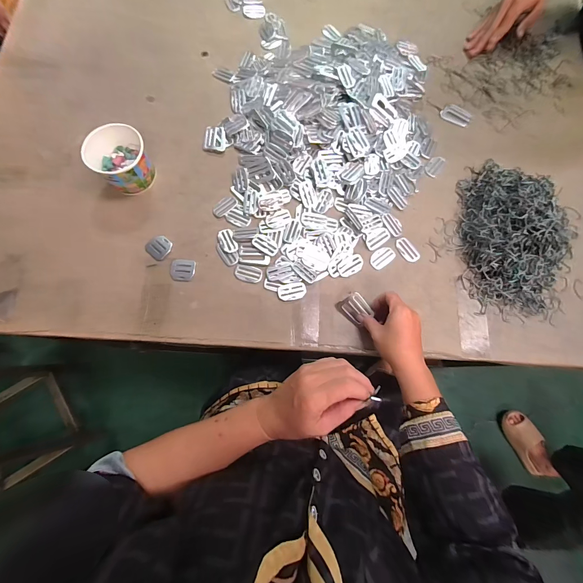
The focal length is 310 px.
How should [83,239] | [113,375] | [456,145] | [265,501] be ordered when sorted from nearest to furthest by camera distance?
[265,501], [83,239], [456,145], [113,375]

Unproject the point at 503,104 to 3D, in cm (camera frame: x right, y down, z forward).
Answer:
(42.0, -37.1, 62.0)

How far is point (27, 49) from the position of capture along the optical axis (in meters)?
0.637

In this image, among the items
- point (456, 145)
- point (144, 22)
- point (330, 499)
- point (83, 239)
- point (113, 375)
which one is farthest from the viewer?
point (113, 375)

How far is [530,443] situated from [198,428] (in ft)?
4.496

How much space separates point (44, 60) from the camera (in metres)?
0.626

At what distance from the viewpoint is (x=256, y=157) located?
0.575m

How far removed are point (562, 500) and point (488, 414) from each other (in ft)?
1.484

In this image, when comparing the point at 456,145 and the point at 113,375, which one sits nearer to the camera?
the point at 456,145

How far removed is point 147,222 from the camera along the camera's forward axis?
0.556 metres

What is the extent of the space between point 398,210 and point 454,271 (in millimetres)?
143

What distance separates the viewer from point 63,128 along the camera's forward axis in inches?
23.12

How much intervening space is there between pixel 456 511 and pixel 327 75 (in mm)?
700

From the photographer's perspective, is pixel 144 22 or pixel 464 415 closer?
pixel 144 22

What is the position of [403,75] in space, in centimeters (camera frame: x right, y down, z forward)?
(21.8, -42.2, 61.0)

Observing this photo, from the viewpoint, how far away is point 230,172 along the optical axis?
0.574 m

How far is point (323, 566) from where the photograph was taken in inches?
9.32

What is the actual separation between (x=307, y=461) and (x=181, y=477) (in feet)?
0.493

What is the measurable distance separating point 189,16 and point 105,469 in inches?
33.77

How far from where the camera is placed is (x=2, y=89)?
0.605 m

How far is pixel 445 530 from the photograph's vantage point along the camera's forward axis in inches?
13.30

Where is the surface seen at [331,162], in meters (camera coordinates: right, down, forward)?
(0.073, -0.237, 0.571)

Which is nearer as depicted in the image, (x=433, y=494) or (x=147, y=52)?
(x=433, y=494)
